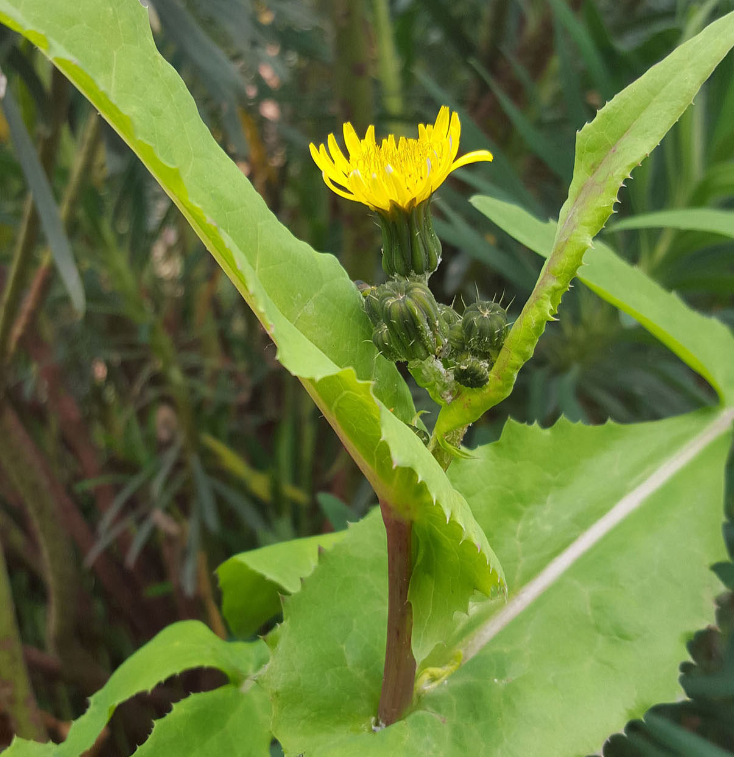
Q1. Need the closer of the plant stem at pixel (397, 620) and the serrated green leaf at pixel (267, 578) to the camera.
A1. The plant stem, it seems.

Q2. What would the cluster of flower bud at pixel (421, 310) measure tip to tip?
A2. Roughly 23 mm.

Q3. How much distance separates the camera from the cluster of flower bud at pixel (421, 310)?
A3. It's 107 mm away.

